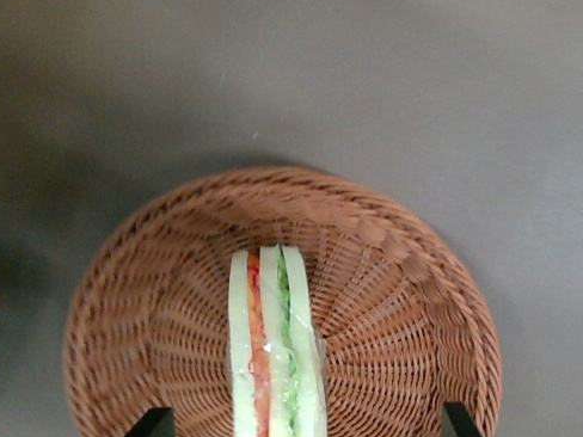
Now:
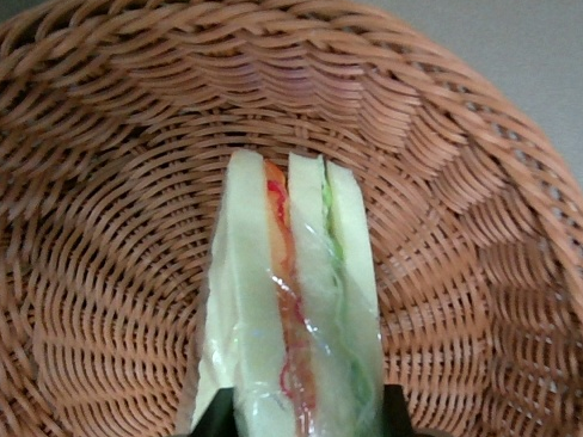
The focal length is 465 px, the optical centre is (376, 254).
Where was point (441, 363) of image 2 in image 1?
[400, 339]
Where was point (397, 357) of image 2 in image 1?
[372, 343]
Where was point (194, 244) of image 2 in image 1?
hidden
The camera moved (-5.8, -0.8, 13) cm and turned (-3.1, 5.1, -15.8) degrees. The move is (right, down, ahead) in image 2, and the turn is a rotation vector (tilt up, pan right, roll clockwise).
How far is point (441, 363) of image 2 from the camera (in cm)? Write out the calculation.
In image 1: (400, 339)
Lens distortion: small
With the camera's turn undone = (400, 339) rotated by (3.1, -5.1, 15.8) degrees = (339, 311)
Parallax in x = 339 - 441 = -102 px
Pixels from centre = 339 - 376 = -37 px
Depth = (focal length * move right - pixels from centre * move ahead) / parallax = (465 * (-5.8) - (-37) * 13) / (-102) = (-2697 - (-481)) / (-102) = -2216 / (-102) = 21.7 cm
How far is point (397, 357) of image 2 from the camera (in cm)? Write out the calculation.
In image 1: (372, 343)
Lens distortion: small
With the camera's turn undone = (372, 343) rotated by (3.1, -5.1, 15.8) degrees = (311, 308)
Parallax in x = 311 - 397 = -86 px
Pixels from centre = 311 - 376 = -65 px
Depth = (focal length * move right - pixels from centre * move ahead) / parallax = (465 * (-5.8) - (-65) * 13) / (-86) = (-2697 - (-845)) / (-86) = -1852 / (-86) = 21.5 cm
